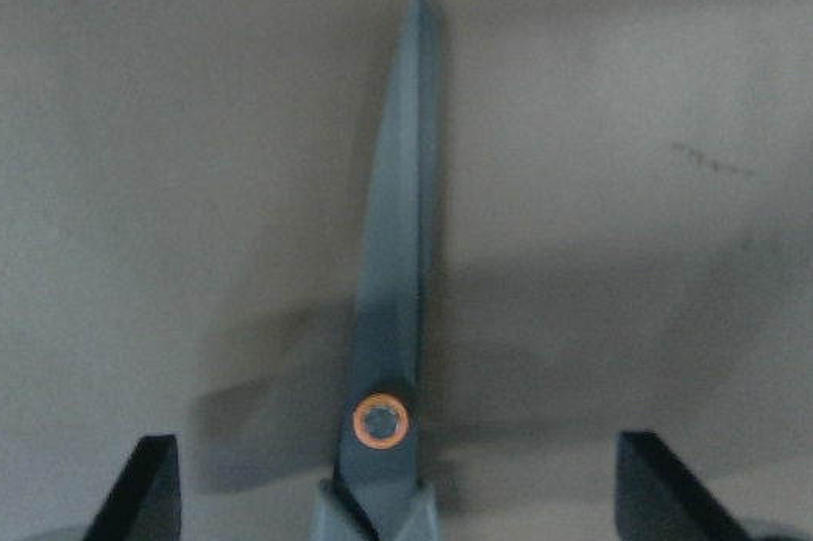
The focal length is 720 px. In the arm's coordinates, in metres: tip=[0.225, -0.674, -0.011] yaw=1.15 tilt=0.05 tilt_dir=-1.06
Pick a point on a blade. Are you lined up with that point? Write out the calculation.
Blade: at (379, 479)
Going straight down, the gripper lands at: (392, 451)
Error right in the image ≈ -0.003 m
Error up in the image ≈ 0.002 m
Image right, in the arm's axes = (cos(yaw), sin(yaw)) = (cos(1.15), sin(1.15)) = (0.408, 0.913)
Image up, in the arm's axes = (-sin(yaw), cos(yaw)) = (-0.913, 0.408)
Move = error right × image right + error up × image up = -0.003 × (0.408, 0.913) + 0.002 × (-0.913, 0.408) = (-0.003, -0.002) m
Goal = tip + move = (0.225, -0.674) + (-0.003, -0.002) = (0.222, -0.676) m
Length of the move = √((-0.003)² + (-0.002)²) = 0.004 m
Lined up (within 0.02 m)? 0.004 < 0.02, so yes
